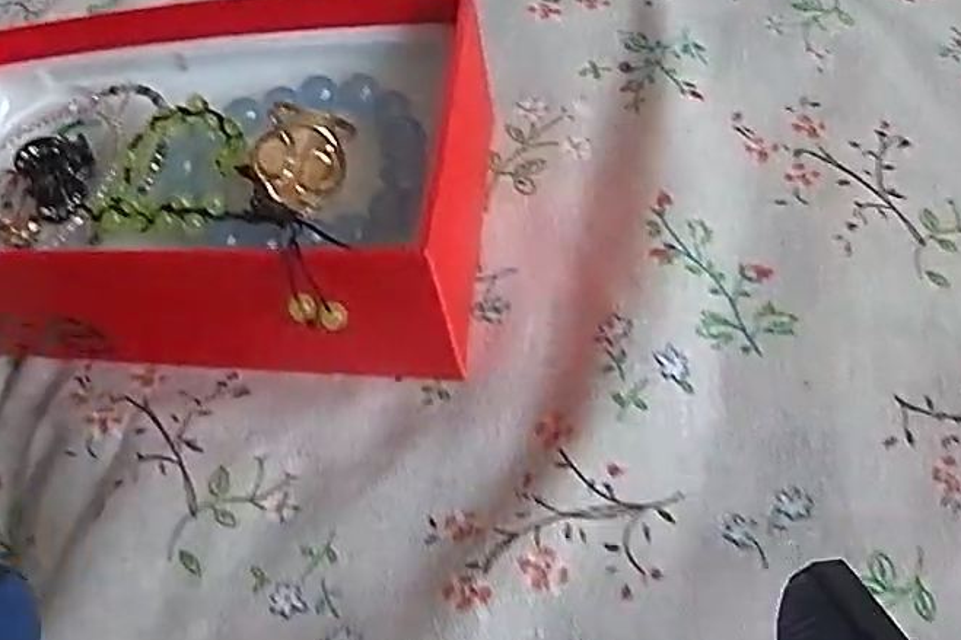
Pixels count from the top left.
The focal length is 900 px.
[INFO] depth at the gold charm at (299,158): 23 centimeters.
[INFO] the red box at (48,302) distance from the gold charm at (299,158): 8 centimeters.
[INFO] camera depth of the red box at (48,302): 23 centimeters.
